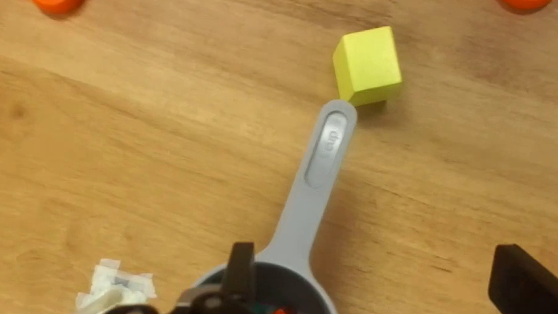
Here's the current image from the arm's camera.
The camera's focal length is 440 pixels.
If an object at the centre and the yellow cube-like block located at [369, 80] were listed from right to left, would the yellow cube-like block located at [369, 80] be listed before or after the centre object? Answer: Before.
Would the yellow cube-like block located at [369, 80] have a smaller row number than the cup located at [288, 288] in an image array where row 0 is the top? Answer: Yes.
